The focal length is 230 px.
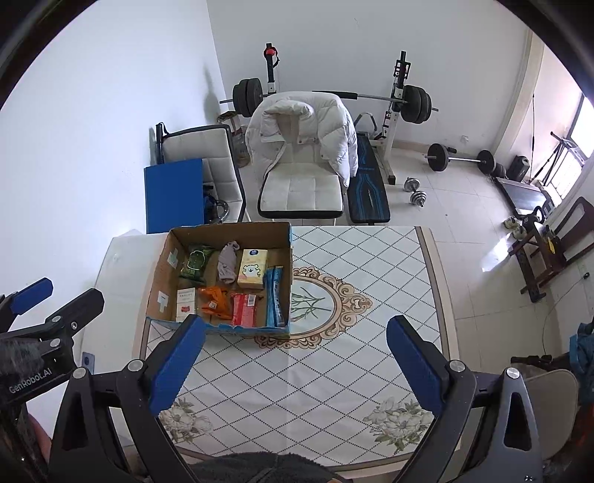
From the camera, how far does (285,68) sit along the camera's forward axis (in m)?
1.46

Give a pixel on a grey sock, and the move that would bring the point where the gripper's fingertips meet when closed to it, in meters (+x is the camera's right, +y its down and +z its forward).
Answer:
(227, 262), offset (-0.177, -0.011, 0.449)

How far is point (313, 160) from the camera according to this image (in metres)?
1.27

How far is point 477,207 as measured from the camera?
1.63 m

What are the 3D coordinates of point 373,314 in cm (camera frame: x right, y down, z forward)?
(19.3, 15.3, 52.8)

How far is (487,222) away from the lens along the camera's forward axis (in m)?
1.53

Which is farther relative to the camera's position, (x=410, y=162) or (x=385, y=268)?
(x=410, y=162)

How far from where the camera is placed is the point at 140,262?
645 millimetres

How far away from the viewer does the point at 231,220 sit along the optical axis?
1.10m

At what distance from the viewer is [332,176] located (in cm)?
122.4

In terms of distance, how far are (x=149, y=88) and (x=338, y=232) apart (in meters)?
1.17

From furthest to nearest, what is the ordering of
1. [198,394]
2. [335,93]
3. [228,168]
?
1. [335,93]
2. [228,168]
3. [198,394]

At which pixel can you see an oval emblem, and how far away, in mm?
(316, 305), 551 mm

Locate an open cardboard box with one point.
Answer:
(286, 253)

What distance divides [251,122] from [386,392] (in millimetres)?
1306

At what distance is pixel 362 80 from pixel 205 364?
2.19 metres

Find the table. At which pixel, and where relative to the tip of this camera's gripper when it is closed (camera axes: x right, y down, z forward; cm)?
(334, 372), offset (8.9, 23.5, 33.4)

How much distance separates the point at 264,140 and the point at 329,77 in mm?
1067

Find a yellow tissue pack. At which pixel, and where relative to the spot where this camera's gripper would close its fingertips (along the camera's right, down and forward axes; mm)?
(253, 268), offset (-102, 3, 419)

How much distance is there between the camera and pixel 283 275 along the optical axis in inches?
22.97

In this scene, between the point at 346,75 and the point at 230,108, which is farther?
the point at 230,108

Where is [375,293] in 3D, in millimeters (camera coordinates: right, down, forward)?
(207, 105, 556)
